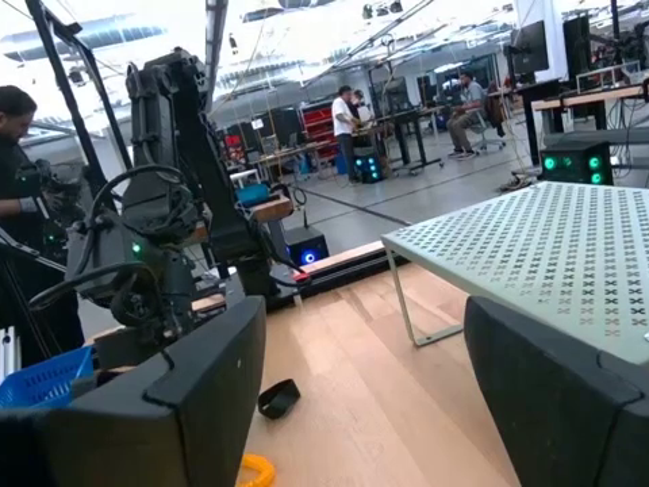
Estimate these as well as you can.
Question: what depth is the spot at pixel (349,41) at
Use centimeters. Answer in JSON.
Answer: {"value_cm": 514.9}

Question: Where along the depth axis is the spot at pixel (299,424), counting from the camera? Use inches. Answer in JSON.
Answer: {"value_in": 16.9}

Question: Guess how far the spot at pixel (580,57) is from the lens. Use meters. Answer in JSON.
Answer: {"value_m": 3.265}

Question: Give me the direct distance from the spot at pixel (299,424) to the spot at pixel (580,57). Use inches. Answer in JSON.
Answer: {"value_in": 149.6}

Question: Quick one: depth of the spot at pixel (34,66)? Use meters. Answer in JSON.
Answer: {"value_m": 4.103}

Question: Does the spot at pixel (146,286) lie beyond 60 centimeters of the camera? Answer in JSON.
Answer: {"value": false}

